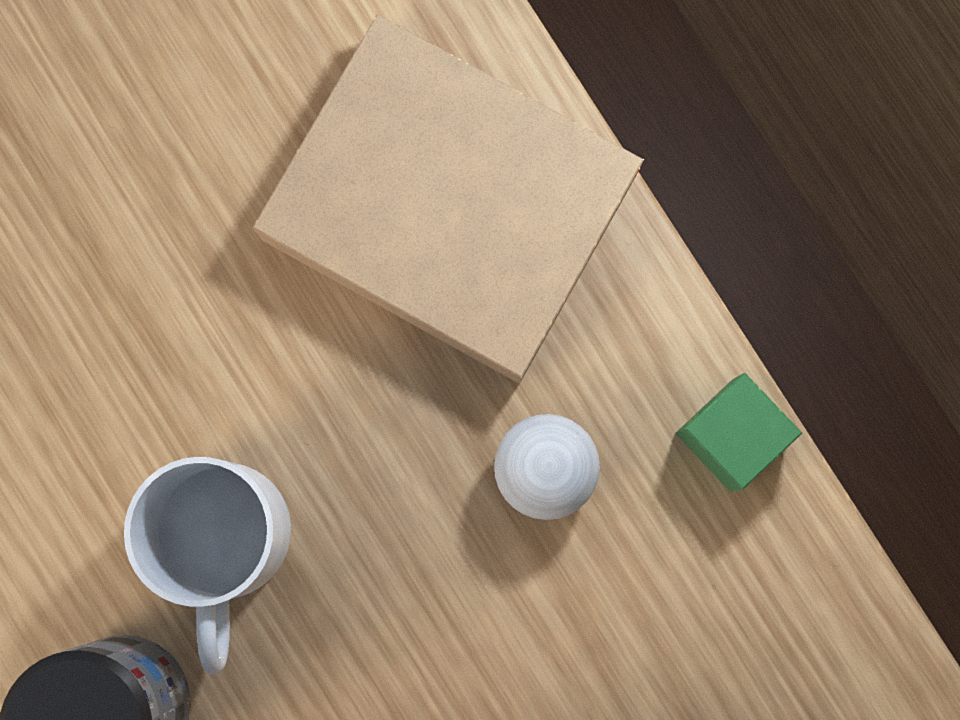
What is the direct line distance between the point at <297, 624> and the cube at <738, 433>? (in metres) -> 0.262 m
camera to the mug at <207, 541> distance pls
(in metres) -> 0.865 m
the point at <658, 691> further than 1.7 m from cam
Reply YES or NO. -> NO
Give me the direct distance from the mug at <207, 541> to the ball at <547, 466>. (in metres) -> 0.196 m
